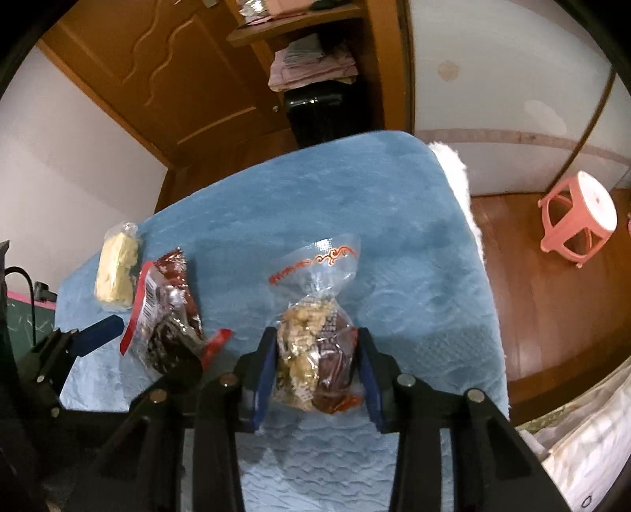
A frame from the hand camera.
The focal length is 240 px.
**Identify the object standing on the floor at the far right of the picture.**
It is a small pink stool with a white round top.

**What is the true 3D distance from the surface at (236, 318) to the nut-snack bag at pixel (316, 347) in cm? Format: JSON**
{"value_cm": 7}

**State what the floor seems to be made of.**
The floor appears to be made of wood or a wood-look laminate.

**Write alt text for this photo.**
A wide-angle view from above of black robotic grippers around packaged snacks on a table covered with a blue cloth, in a room with a wooden door.

